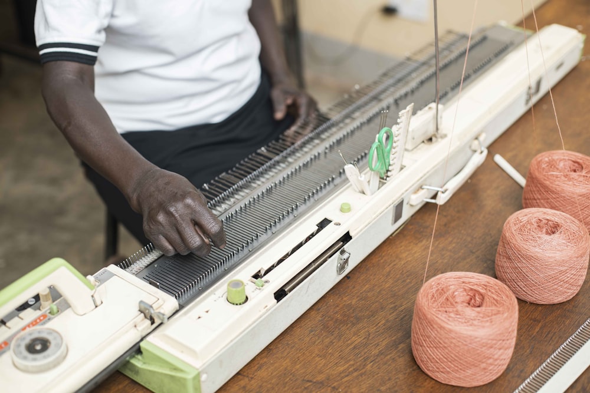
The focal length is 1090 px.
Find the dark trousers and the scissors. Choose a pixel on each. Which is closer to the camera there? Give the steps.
Dark trousers: pixel (196, 151), depth: about 184.8 cm
Scissors: pixel (381, 152), depth: about 148.4 cm
Comparison: 148.4 < 184.8
Closer: scissors
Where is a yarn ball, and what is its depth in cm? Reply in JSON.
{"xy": [464, 328], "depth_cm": 127.7}
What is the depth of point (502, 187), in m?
1.664
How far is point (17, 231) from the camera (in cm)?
276.3
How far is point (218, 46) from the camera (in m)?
1.833
